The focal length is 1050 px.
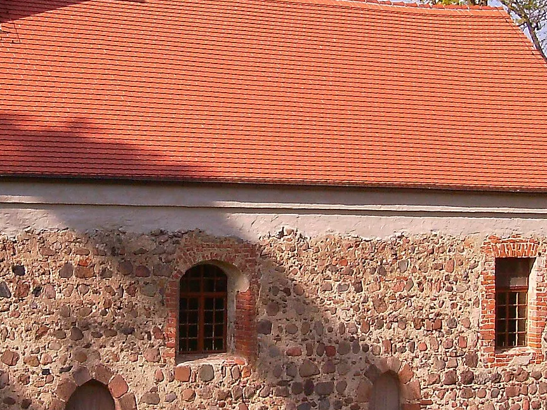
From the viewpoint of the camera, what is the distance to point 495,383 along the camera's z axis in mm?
16382

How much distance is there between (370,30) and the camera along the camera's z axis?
1829 cm

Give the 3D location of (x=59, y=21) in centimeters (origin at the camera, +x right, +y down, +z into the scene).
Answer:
(-328, -282, 1569)

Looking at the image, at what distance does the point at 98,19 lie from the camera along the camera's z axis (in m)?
16.0

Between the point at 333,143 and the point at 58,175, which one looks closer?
the point at 58,175

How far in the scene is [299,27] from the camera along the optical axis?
58.1 ft

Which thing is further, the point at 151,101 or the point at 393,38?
the point at 393,38

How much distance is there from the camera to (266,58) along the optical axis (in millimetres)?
16867

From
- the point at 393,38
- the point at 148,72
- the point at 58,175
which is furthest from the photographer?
the point at 393,38

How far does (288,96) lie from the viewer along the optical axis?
16.4 meters

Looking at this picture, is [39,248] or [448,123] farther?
[448,123]

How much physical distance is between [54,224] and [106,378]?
2103mm

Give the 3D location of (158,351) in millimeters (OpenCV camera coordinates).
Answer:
(-1526, 1935, 13919)

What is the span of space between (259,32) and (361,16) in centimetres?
219

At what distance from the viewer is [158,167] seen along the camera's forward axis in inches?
549

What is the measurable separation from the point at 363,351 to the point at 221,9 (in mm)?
6090

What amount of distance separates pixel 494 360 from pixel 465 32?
6.19 metres

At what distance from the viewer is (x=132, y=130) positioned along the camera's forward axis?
1449 centimetres

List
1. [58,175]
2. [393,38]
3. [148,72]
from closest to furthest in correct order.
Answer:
[58,175] → [148,72] → [393,38]

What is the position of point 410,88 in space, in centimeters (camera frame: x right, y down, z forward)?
(227, -195, 1762)

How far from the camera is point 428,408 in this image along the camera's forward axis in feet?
52.0

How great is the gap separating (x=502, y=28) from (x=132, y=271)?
30.9 feet

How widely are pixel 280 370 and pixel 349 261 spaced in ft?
6.15
